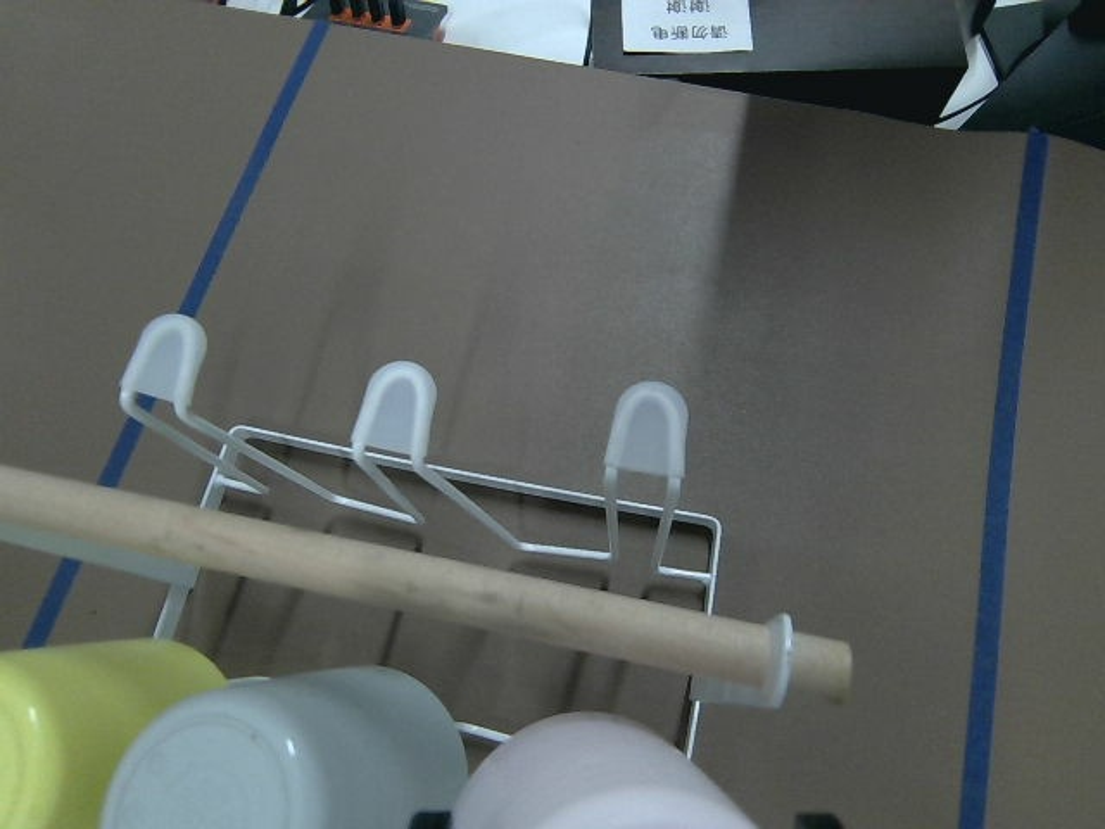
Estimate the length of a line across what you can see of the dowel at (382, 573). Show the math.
Actual size ≈ 1.3 cm
Edges: (375, 605), (388, 548)
Apparent size = √((388 − 375)² + (605 − 548)²) = 58 px
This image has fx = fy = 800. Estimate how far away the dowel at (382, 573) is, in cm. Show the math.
Depth = focal length × actual size ÷ apparent size = 800 × 1.3 ÷ 58 = 17.9 cm
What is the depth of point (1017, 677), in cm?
33.1
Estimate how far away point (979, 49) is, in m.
0.562
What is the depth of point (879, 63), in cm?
48.3
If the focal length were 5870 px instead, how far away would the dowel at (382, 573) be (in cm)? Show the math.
Depth = focal length × actual size ÷ apparent size = 5870 × 1.3 ÷ 58 = 131.6 cm
